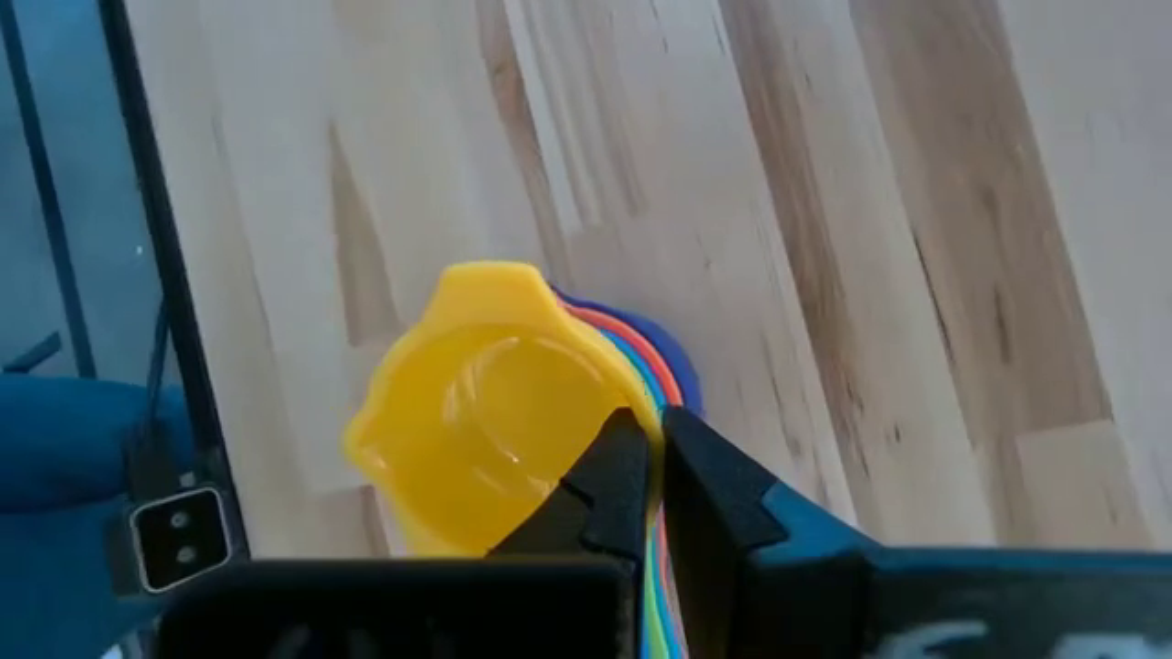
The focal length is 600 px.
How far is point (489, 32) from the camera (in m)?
0.269
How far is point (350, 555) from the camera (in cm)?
30.9
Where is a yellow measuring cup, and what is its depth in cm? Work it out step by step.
Pixel: (502, 381)
Edges: (372, 480), (593, 328)
Apparent size = √((593 - 372)² + (480 - 328)²) = 268 px
Physical size ≈ 5.0 cm
Depth = focal length × physical size / apparent size = 600 × 5.0 / 268 = 11.2 cm
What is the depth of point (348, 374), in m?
0.303
